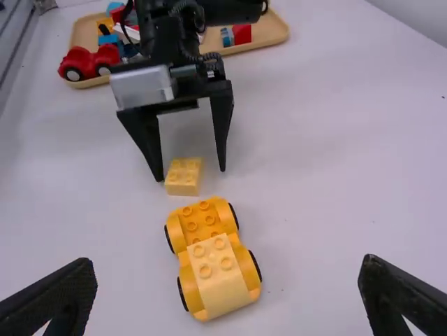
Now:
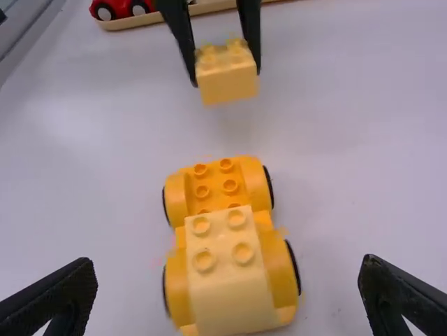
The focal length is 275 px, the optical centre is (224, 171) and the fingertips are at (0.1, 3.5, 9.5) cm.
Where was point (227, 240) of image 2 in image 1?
[215, 257]
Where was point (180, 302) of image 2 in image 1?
[193, 297]
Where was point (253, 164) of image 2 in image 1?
[222, 203]
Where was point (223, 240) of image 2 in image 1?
[213, 257]
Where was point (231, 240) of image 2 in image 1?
[218, 256]
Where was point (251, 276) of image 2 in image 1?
[233, 275]
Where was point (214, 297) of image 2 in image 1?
[213, 291]
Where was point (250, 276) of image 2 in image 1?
[232, 276]
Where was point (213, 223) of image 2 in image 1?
[205, 248]
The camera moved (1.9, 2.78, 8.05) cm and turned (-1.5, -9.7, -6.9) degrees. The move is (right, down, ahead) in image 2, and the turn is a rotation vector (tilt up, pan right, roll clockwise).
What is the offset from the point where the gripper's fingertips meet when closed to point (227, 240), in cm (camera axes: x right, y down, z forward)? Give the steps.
In image 1: (215, 257)
Lens distortion: small
Corrected for the turn = (215, 257) rotated by (1.5, 9.7, 6.9) degrees = (252, 251)
Disparity in x = 252 - 227 = 25 px
Pixels from centre = 252 - 224 = 28 px
Depth = (focal length × move right - pixels from centre × move ahead) / disparity = (275 × 1.9 - 28 × 8.05) / 25 = (522.5 - 225.4) / 25 = 297.1 / 25 = 11.9 cm
Right of the camera = (x - centre x) × depth / focal length = (227 - 224) × 11.9 / 275 = 0.1 cm
Down from the camera = (y - centre y) × depth / focal length = (240 - 171) × 11.9 / 275 = 3.0 cm
Offset = (right, down, depth) - fingertips = (0.1, 3.0, 11.9) - (0.1, 3.5, 9.5) = (0.0, -0.5, 2.4) cm
Between the fingers? no
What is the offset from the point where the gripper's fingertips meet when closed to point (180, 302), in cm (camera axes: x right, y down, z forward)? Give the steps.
In image 1: (193, 297)
Lens distortion: small
Corrected for the turn = (193, 297) rotated by (1.5, 9.7, 6.9) degrees = (225, 286)
Disparity in x = 225 - 180 = 45 px
Pixels from centre = 225 - 224 = 1 px
Depth = (focal length × move right - pixels from centre × move ahead) / disparity = (275 × 1.9 - 1 × 8.05) / 45 = (522.5 - 8.05) / 45 = 514.45 / 45 = 11.4 cm
Right of the camera = (x - centre x) × depth / focal length = (180 - 224) × 11.4 / 275 = -1.8 cm
Down from the camera = (y - centre y) × depth / focal length = (302 - 171) × 11.4 / 275 = 5.4 cm
Offset = (right, down, depth) - fingertips = (-1.8, 5.4, 11.4) - (0.1, 3.5, 9.5) = (-1.9, 1.9, 1.9) cm
Between the fingers? no
